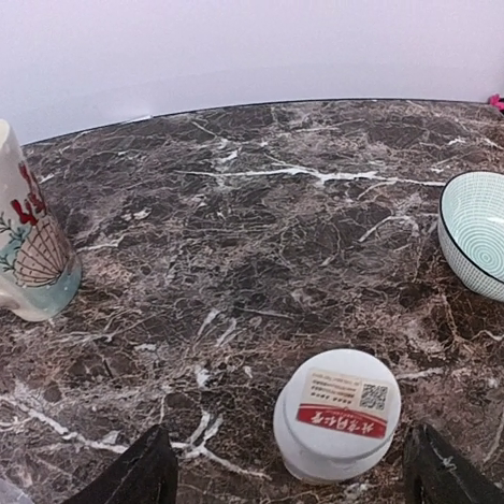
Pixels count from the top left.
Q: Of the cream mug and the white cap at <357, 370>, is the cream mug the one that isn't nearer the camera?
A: yes
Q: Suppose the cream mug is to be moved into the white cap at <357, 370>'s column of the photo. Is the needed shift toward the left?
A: no
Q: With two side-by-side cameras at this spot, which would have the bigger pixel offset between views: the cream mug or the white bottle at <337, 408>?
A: the white bottle
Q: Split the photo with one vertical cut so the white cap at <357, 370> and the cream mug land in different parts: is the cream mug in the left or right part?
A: left
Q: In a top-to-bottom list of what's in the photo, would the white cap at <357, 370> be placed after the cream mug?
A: yes
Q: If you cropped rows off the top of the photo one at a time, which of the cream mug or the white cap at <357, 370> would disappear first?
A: the cream mug
